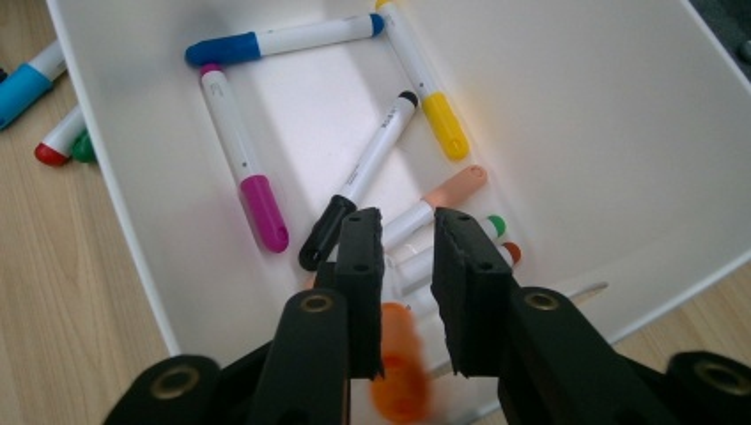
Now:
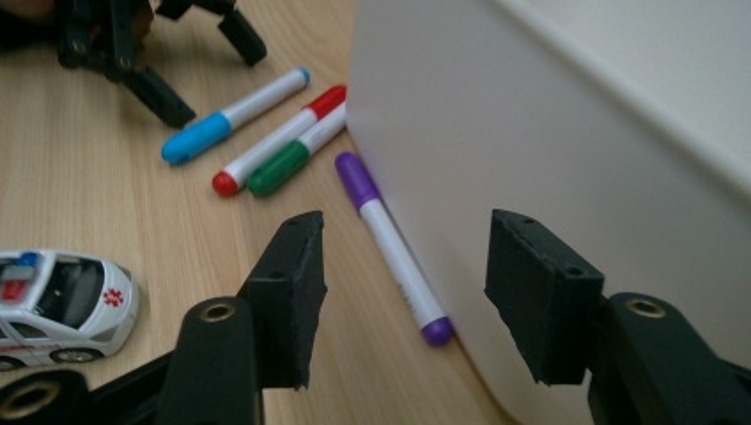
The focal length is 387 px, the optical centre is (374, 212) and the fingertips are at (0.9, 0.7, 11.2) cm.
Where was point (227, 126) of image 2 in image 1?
[43, 79]
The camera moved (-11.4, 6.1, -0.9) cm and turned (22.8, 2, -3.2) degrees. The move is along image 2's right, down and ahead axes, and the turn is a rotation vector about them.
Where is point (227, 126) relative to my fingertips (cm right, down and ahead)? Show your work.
Same point in image 1: (43, 79)
Lens distortion: small
With the camera's turn undone = (43, 79) rotated by (-22.8, -2, 3.2) degrees = (44, 219)
Parallax in x = 44 − 227 = -183 px
Pixels from centre = 44 − 374 = -330 px
Depth = (focal length × move right − pixels from centre × move ahead) / parallax = (387 × (-11.4) − (-330) × (-0.9)) / (-183) = (-4411.8 − 297) / (-183) = -4708.8 / (-183) = 25.7 cm
Right of the camera = (x − centre x) × depth / focal length = (227 − 374) × 25.7 / 387 = -9.8 cm
Down from the camera = (y − centre y) × depth / focal length = (126 − 212) × 25.7 / 387 = -5.7 cm
From the fingertips = (right, down, depth) − fingertips = (-9.8, -5.7, 25.7) − (0.9, 0.7, 11.2) = (-10.7, -6.4, 14.5) cm
If I closed now, would that point be between the fingertips? no
